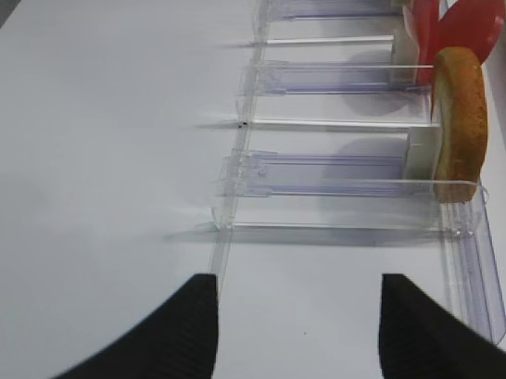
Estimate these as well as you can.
(1) How much farther forward along the gripper's axis is the brown bun @ (x=461, y=121) than the fingertips? Reply in plain English.
Solution: 5.8 in in the pointing direction.
(2) Before approaching the brown bun @ (x=461, y=121), how far must I move horizontally and vertically to be lined up? Reply in plain English.
Solution: I'd say 3.6 in right and 0.7 in up.
